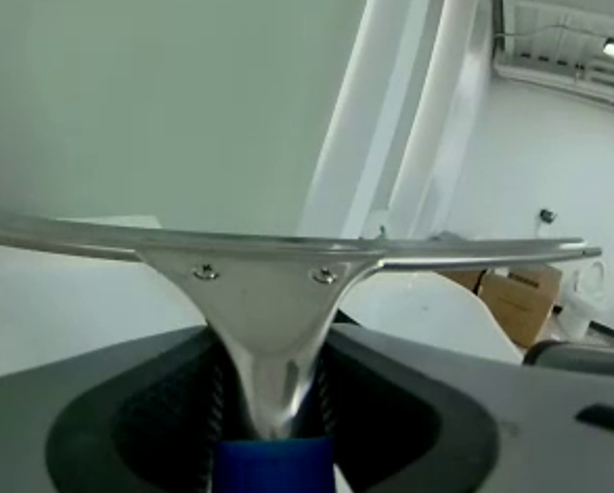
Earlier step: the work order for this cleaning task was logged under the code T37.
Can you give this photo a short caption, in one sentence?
A robot gripper holds a metal squeegee in a pale room.
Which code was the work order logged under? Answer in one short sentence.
The work order was logged under T37.
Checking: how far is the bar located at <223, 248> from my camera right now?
11.3cm
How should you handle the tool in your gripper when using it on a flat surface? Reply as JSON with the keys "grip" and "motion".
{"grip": "hold the handle firmly so it doesn't twist", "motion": "keep the long edge flat against the surface and pull it smoothly with light, even pressure"}
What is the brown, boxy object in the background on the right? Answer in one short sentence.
It looks like a cardboard box.
